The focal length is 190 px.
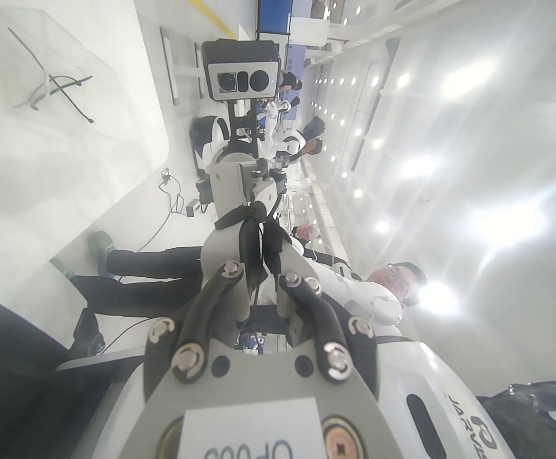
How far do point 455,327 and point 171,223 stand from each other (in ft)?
15.87

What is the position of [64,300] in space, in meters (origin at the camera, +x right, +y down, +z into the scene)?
(-0.618, 0.222, 0.590)

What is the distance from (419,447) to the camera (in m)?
0.27

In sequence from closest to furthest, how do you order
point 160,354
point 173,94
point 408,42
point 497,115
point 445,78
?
point 160,354, point 173,94, point 497,115, point 445,78, point 408,42

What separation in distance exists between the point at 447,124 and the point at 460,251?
2.34 metres

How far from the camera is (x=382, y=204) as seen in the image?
16.037 ft

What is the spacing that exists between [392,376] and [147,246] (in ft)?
5.48

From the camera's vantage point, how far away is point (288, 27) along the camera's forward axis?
4676 millimetres

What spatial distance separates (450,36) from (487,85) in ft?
4.46

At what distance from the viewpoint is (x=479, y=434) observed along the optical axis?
0.27m

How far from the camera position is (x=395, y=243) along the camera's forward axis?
14.891 ft

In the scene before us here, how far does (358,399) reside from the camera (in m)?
0.05

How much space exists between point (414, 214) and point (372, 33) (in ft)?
15.37

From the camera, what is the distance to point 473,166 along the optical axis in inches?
128.26

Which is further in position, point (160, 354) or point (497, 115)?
point (497, 115)

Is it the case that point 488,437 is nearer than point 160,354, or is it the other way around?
point 160,354

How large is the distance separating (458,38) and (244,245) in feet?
19.40

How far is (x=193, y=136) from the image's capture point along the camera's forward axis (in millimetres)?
2105

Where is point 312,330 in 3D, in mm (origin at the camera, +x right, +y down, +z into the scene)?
(17, 38, 72)

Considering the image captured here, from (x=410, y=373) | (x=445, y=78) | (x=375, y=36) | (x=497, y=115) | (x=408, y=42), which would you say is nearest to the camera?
(x=410, y=373)

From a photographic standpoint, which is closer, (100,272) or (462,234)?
(100,272)

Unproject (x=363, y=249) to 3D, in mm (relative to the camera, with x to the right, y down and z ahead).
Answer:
(2660, 602, 5334)

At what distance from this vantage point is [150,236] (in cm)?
156.1
